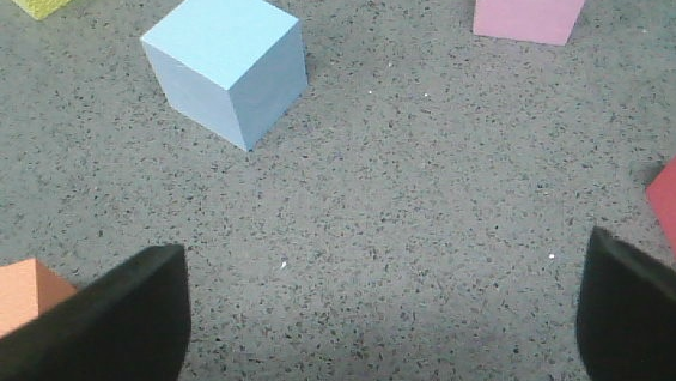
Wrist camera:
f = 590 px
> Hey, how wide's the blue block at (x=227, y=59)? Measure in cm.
8.1
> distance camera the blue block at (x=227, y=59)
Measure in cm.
30.2
